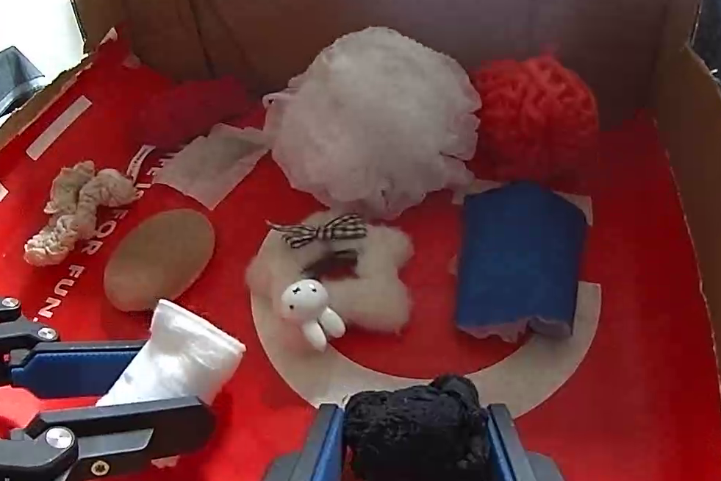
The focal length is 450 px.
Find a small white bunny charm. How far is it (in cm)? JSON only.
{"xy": [306, 301], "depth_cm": 13.7}
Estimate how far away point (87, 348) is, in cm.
11.3
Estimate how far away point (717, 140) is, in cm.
12.1
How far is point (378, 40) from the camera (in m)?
0.159
